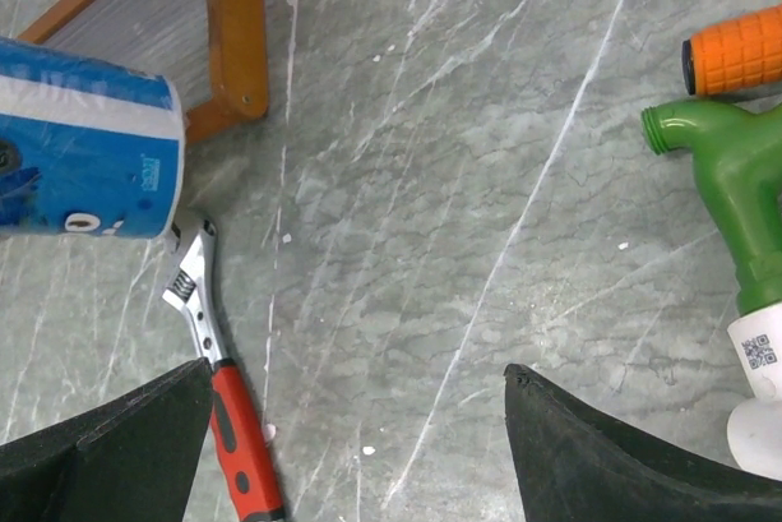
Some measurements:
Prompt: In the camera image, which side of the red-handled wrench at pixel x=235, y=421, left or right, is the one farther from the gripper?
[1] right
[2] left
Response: 2

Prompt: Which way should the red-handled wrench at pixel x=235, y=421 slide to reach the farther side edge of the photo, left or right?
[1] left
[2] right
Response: 2

